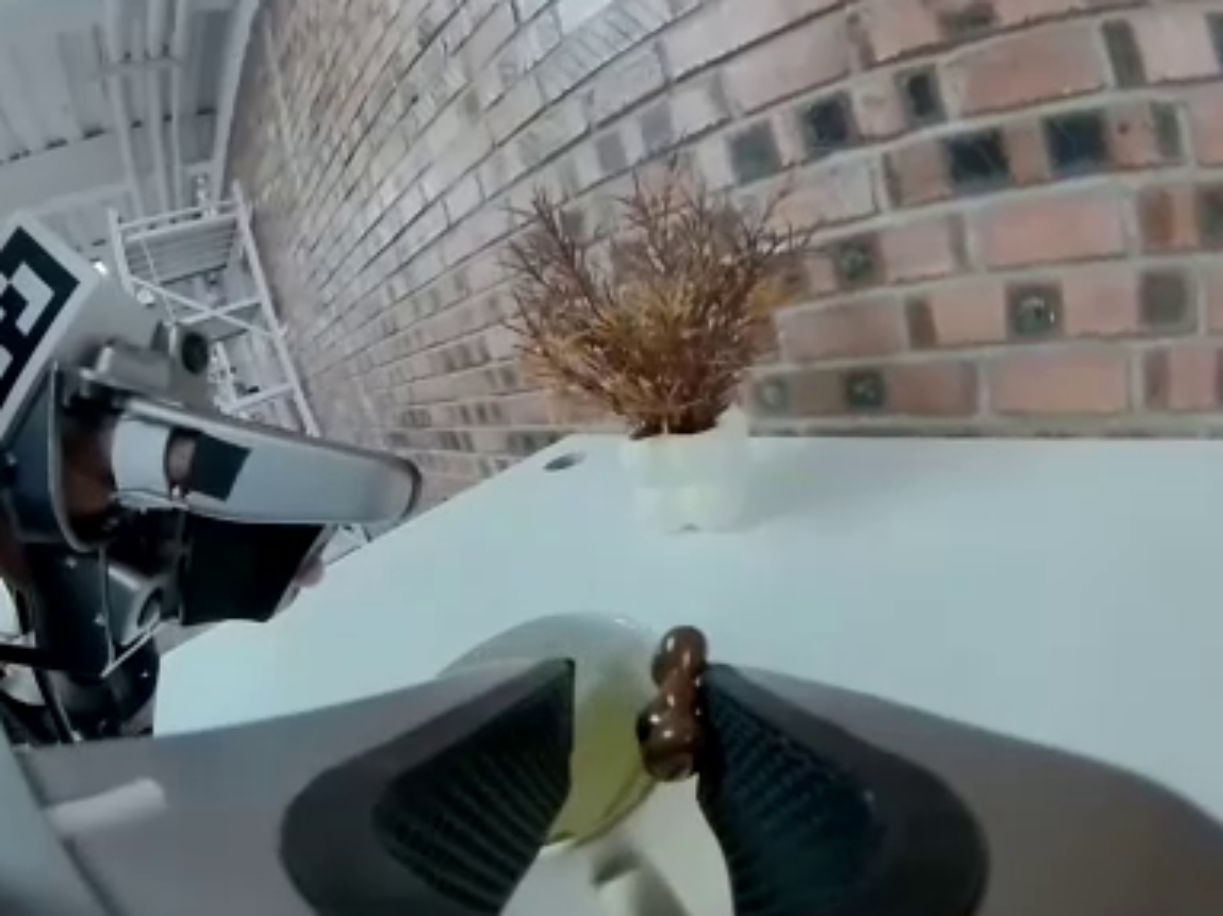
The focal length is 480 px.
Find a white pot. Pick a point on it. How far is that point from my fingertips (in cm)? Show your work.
Where the fingertips would meet: at (611, 660), depth ~ 10.7 cm
White pot: at (691, 480), depth ~ 34.7 cm
Forward = object depth - fingertip depth = 34.7 - 10.7 = 24.0 cm
Right of the fingertips ~ 4.3 cm
Down from the fingertips ~ -1.9 cm
Straight-line distance = sqrt(forward**2 + right**2 + down**2) = sqrt(24.0**2 + 4.3**2 + (-1.9)**2) = 24.5 cm
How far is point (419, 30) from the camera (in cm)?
61.8
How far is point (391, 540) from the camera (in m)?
0.524
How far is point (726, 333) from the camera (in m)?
0.299
